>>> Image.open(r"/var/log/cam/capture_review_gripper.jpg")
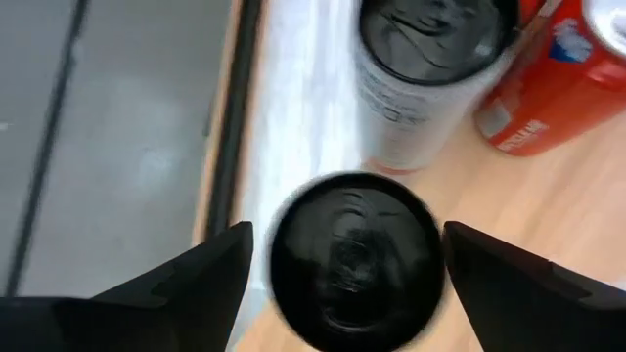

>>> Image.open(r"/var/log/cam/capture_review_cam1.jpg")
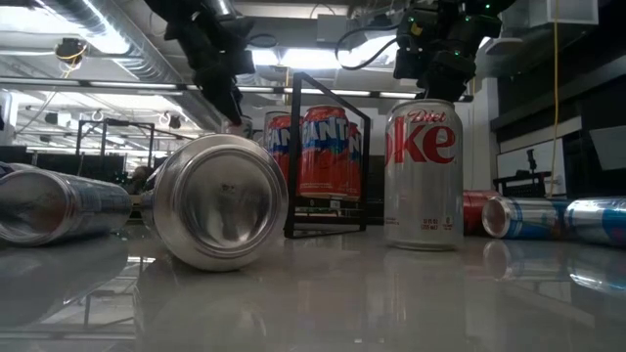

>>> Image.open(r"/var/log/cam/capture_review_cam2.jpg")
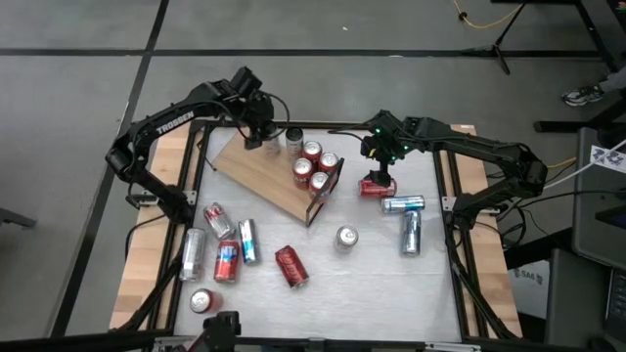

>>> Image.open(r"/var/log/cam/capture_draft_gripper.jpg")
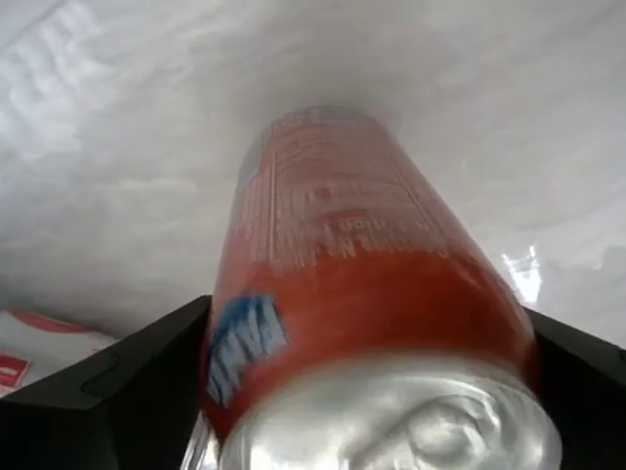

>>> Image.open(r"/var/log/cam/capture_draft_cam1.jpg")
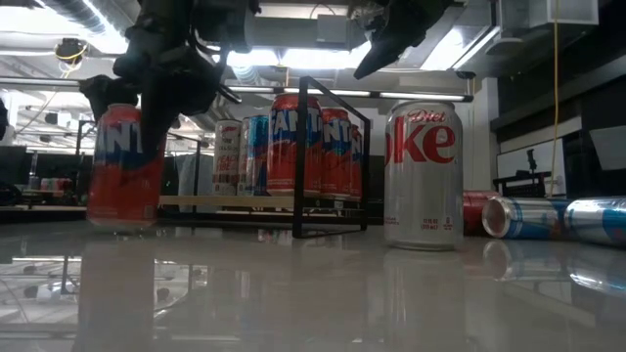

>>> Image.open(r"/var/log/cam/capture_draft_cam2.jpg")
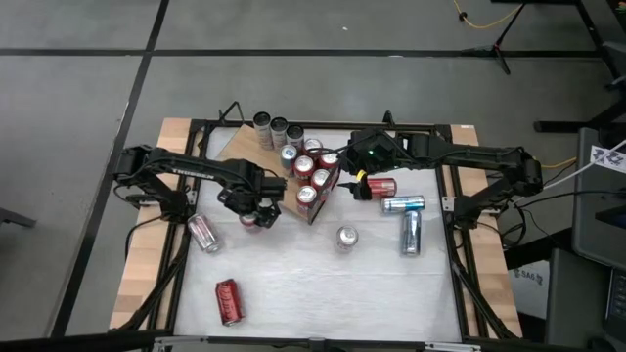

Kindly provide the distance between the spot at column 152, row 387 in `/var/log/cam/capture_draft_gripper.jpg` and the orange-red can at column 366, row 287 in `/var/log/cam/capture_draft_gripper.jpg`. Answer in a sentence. A straight line from the spot at column 152, row 387 in `/var/log/cam/capture_draft_gripper.jpg` to the orange-red can at column 366, row 287 in `/var/log/cam/capture_draft_gripper.jpg` would be 1.6 in long.
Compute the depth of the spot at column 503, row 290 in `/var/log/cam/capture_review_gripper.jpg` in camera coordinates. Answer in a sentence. The range from the camera to the spot at column 503, row 290 in `/var/log/cam/capture_review_gripper.jpg` is 3.0 in.
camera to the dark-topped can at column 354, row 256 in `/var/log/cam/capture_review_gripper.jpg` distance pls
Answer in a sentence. In camera coordinates, the dark-topped can at column 354, row 256 in `/var/log/cam/capture_review_gripper.jpg` has a depth of 3.8 in.
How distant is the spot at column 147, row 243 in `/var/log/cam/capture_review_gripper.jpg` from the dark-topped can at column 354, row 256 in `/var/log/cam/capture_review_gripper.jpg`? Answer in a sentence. The distance of the dark-topped can at column 354, row 256 in `/var/log/cam/capture_review_gripper.jpg` from the spot at column 147, row 243 in `/var/log/cam/capture_review_gripper.jpg` is about 51.5 in.
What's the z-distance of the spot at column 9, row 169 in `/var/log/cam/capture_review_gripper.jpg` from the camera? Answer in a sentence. The spot at column 9, row 169 in `/var/log/cam/capture_review_gripper.jpg` is at a depth of 54.3 in.
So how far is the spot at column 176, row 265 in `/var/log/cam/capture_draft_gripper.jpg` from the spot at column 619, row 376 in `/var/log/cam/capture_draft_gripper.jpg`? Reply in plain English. Straight-line distance, the spot at column 176, row 265 in `/var/log/cam/capture_draft_gripper.jpg` to the spot at column 619, row 376 in `/var/log/cam/capture_draft_gripper.jpg`: 6.7 in.
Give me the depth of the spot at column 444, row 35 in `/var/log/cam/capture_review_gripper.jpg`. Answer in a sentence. The picture puts the spot at column 444, row 35 in `/var/log/cam/capture_review_gripper.jpg` at a depth of 4.2 in.
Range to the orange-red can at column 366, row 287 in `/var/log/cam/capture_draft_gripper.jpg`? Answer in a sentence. From the look of it, the orange-red can at column 366, row 287 in `/var/log/cam/capture_draft_gripper.jpg` is 2.5 in from the camera.
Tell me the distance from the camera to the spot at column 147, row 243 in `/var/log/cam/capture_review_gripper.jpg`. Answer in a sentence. The camera sees the spot at column 147, row 243 in `/var/log/cam/capture_review_gripper.jpg` at a depth of 47.4 in.
